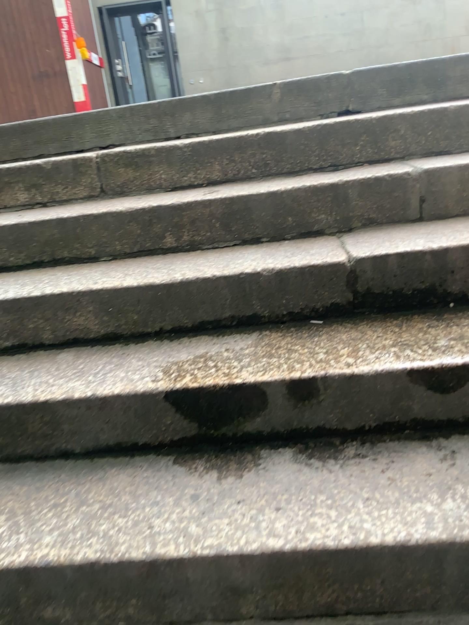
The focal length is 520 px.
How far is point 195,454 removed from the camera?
49.0 inches

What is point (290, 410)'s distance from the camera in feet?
4.02

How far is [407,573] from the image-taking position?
37.1 inches

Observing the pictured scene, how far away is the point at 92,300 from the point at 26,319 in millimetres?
223

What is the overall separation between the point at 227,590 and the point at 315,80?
192 cm

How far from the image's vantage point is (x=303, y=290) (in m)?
1.47

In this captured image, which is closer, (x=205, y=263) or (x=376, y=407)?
(x=376, y=407)

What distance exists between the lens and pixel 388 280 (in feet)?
4.72

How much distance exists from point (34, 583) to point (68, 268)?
99 centimetres

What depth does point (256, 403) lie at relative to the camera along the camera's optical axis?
123 centimetres

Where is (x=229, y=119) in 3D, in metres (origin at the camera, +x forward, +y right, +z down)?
(2.18, -0.02, -0.78)

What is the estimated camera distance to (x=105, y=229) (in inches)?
69.3

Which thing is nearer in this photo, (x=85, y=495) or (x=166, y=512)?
(x=166, y=512)

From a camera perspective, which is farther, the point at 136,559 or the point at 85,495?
the point at 85,495

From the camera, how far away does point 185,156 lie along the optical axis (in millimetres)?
1952

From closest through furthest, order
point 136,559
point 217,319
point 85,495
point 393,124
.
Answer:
point 136,559 → point 85,495 → point 217,319 → point 393,124

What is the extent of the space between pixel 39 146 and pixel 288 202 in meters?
1.22

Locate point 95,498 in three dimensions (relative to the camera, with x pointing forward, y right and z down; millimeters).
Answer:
(1122, -300, 418)

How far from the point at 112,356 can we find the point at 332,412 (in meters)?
0.62

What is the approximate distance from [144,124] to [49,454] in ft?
4.80

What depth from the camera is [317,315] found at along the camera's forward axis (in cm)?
148

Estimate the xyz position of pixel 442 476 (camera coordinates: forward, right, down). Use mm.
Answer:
(1056, 426, 348)

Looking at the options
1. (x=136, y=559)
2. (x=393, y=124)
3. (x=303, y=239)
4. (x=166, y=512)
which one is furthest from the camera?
(x=393, y=124)
